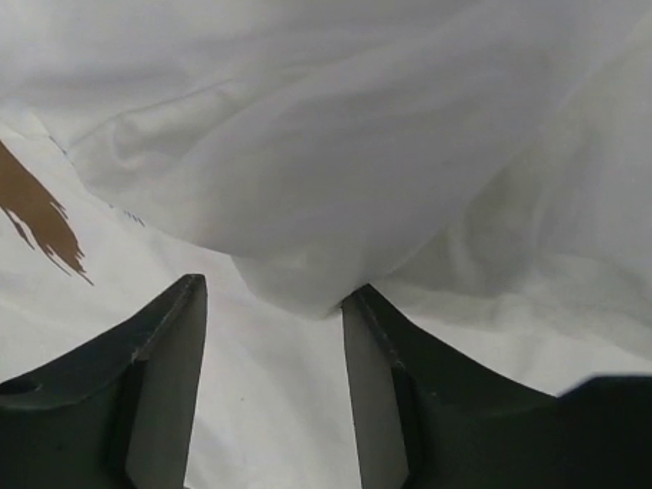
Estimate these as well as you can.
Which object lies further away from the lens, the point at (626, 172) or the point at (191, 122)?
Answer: point at (191, 122)
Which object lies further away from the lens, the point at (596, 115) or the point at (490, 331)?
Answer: point at (490, 331)
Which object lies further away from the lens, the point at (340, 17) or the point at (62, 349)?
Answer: point at (62, 349)
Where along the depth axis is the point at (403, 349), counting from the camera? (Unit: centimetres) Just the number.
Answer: 9.8
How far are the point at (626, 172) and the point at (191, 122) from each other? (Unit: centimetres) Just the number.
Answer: 10.5
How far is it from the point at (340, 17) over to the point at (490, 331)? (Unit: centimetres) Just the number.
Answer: 9.6
